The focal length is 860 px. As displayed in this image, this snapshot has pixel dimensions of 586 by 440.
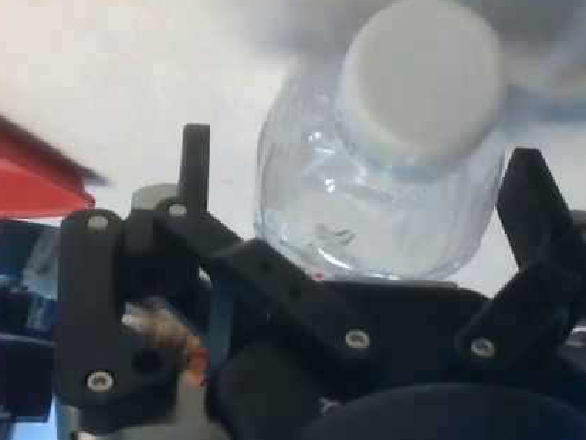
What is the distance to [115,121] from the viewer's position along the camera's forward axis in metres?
0.370

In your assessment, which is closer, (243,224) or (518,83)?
(518,83)

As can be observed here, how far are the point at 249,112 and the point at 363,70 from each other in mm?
152

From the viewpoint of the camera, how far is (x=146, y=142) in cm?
39.6

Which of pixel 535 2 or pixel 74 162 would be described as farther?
pixel 74 162

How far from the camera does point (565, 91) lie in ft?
0.794

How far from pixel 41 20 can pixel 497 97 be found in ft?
0.522

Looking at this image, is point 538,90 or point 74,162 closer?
point 538,90

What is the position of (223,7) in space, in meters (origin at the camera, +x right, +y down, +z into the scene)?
(-0.018, -0.056, 0.231)

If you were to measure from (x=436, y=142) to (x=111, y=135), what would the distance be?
0.843 feet

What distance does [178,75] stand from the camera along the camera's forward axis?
294 mm

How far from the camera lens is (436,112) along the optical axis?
167 mm

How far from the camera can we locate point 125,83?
31.5cm

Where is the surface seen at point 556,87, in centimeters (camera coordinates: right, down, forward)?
(7.1, -3.5, 24.0)

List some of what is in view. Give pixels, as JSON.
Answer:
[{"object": "bottle", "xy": [369, 193]}]

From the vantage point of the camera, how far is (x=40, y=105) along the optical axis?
37.2 centimetres

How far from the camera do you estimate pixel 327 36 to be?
0.776 feet

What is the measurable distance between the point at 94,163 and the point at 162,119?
13.2cm
